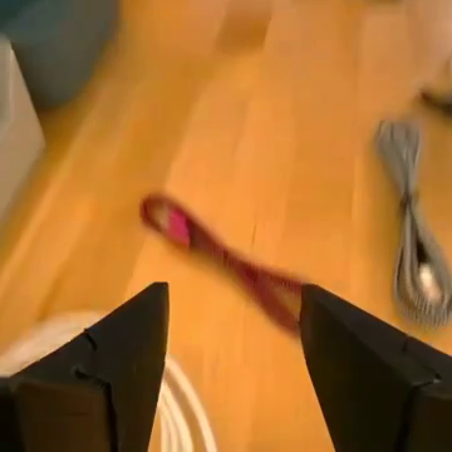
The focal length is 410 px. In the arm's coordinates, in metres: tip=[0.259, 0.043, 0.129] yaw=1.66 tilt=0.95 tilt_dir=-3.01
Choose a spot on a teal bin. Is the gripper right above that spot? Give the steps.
Teal bin: pixel (58, 32)
Where the gripper would land: (229, 406)
Gap right in the image ~ -0.118 m
Gap up in the image ~ 0.255 m
Image right, in the arm's axes = (cos(yaw), sin(yaw)) = (cos(1.66), sin(1.66)) = (-0.089, 0.996)
Image up, in the arm's axes = (-sin(yaw), cos(yaw)) = (-0.996, -0.089)
Move = gap right * image right + gap up * image up = -0.118 * (-0.089, 0.996) + 0.255 * (-0.996, -0.089) = (-0.243, -0.140) m
Goal = tip + move = (0.259, 0.043) + (-0.243, -0.140) = (0.016, -0.097) m
Distance to move = sqrt((-0.243)**2 + (-0.140)**2) = 0.280 m
Lined up (within 0.02 m)? 0.280 >= 0.02, so no
